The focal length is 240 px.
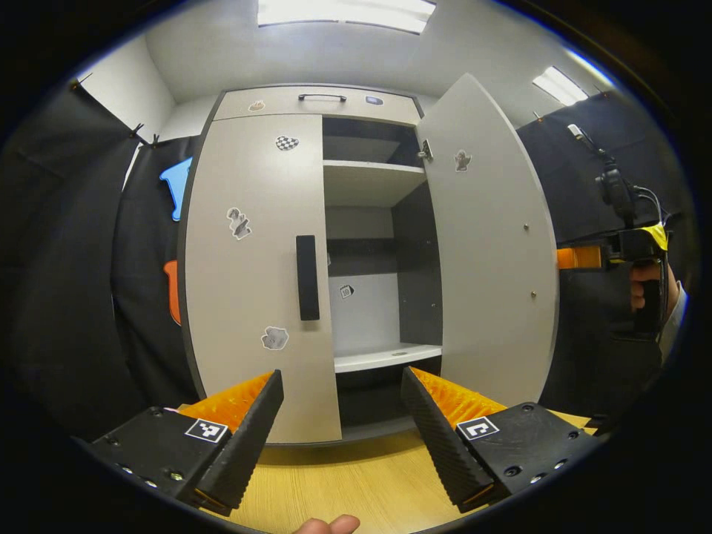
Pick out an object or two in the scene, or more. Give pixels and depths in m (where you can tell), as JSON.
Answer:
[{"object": "shoe cabinet", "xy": [311, 104], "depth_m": 0.413}, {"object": "light shelf", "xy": [386, 358]}, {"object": "pale wooden floor", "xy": [334, 486]}]

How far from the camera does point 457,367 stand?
404 mm

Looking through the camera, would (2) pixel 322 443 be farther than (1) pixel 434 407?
Yes

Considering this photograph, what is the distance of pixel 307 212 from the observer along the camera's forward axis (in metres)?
0.380

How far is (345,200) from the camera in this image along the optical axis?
646mm

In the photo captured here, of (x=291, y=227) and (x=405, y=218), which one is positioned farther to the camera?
(x=405, y=218)

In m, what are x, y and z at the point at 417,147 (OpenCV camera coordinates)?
(0.147, -0.321, 0.483)

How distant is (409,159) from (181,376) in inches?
43.99

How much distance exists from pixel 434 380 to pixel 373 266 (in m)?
0.611

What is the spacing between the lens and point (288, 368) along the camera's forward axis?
346 mm

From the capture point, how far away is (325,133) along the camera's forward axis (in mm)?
489

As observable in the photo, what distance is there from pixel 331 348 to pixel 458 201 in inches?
14.40

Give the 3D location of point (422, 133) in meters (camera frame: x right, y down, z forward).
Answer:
(0.156, -0.348, 0.453)

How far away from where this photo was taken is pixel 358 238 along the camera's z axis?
72.0 cm

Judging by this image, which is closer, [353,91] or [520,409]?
[520,409]

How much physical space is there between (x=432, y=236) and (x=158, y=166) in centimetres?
110.7

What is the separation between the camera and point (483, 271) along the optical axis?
346 millimetres

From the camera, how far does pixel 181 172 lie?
27.71 inches
